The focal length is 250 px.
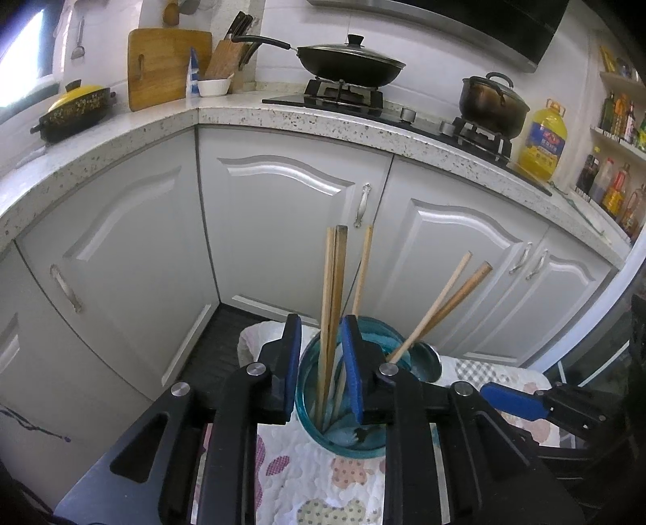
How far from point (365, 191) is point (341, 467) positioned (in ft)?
1.568

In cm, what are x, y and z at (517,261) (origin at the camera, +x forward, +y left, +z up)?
(49.8, -51.8, 0.8)

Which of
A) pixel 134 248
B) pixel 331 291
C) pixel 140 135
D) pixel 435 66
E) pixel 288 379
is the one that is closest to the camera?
pixel 288 379

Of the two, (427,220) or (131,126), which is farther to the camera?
(427,220)

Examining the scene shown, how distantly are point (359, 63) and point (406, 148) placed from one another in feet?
1.031

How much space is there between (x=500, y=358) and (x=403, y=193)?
2.779 feet

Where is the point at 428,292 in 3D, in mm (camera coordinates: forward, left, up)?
(637, -300, -77)

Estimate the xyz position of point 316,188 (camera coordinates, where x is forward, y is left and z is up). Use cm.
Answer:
(52.1, 0.6, 16.3)

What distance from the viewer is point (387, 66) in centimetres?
49.1

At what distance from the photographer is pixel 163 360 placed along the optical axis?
577 millimetres

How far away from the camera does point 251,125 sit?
16.99 inches

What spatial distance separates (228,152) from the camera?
502mm

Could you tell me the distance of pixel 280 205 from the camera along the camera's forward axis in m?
0.569

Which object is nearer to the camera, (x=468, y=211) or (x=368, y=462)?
(x=368, y=462)

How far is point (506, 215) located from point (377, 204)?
30.9 centimetres

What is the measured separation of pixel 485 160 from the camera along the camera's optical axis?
0.426m

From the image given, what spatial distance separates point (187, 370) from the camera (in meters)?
0.705

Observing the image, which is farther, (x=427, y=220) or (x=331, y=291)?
(x=427, y=220)

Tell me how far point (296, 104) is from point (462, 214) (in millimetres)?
438

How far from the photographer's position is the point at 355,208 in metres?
0.530

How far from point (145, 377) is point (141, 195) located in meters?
0.461

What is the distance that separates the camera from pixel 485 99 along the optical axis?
0.451 meters

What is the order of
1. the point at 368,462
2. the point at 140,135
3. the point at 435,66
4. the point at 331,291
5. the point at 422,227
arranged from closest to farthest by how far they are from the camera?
the point at 331,291 → the point at 368,462 → the point at 140,135 → the point at 422,227 → the point at 435,66
